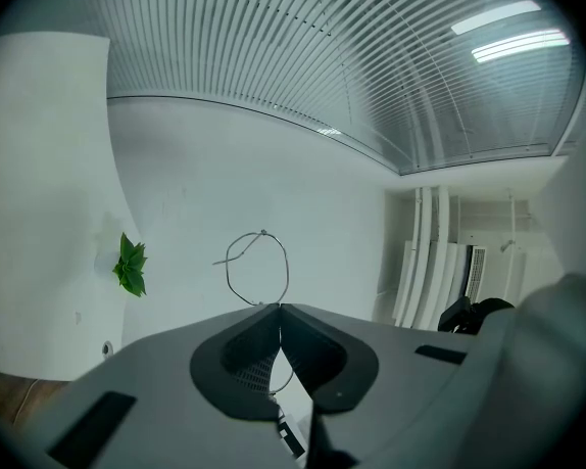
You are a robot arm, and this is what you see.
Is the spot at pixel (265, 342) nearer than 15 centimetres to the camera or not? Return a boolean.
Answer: True
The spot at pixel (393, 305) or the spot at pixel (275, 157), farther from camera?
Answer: The spot at pixel (393, 305).
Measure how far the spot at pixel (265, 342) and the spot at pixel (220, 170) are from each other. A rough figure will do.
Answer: Roughly 73 centimetres.
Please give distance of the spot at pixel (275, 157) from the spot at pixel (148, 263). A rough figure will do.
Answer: Roughly 78 centimetres.
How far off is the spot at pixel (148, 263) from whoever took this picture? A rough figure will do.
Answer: Roughly 52 centimetres.
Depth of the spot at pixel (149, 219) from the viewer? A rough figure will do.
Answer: Roughly 51 centimetres.
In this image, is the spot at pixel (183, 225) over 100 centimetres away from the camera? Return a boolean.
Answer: False
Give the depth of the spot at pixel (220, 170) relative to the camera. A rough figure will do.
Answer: Roughly 63 centimetres.
